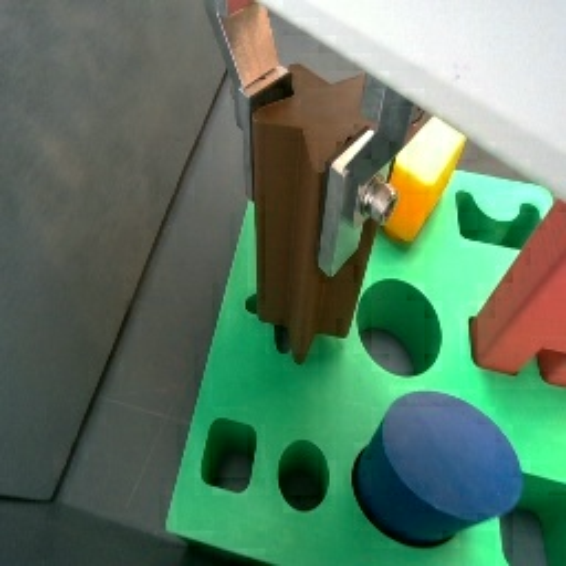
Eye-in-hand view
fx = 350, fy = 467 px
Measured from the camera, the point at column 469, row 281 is 231 millimeters away.
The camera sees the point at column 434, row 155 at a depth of 210 millimeters.
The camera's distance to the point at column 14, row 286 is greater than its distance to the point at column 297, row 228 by 66 millimeters.
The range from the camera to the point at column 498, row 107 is 63 millimeters.
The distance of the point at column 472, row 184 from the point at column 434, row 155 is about 85 millimeters.
